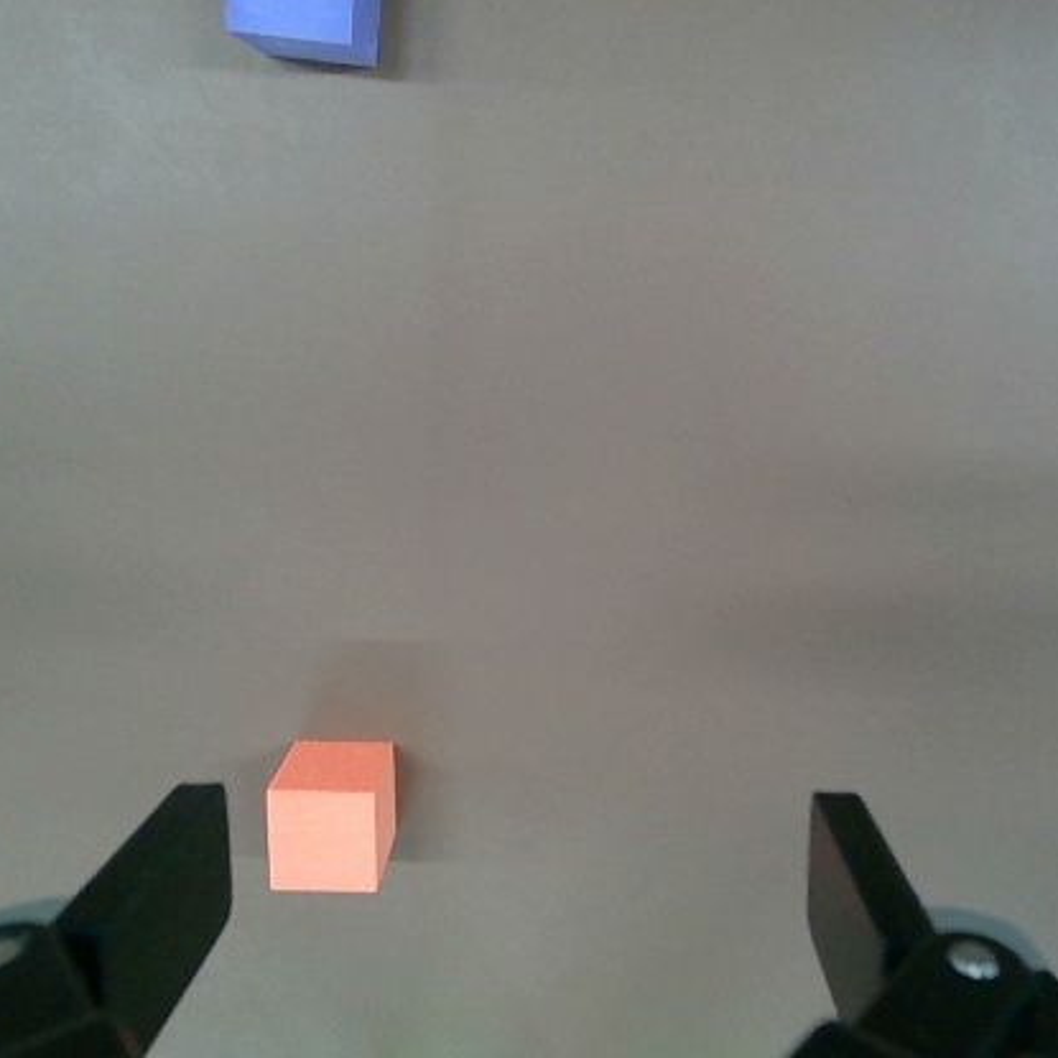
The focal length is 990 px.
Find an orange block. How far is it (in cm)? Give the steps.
Pixel: (335, 789)
Opposite edges: (331, 743), (331, 891)
Size in the image = 891 - 743 = 148 px
Physical size ≈ 8.2 cm
Distance from the camera = focal length × physical size / size in the image = 990 × 8.2 / 148 = 54.9 cm
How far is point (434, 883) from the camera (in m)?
0.618
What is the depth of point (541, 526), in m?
0.573
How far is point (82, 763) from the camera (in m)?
0.597
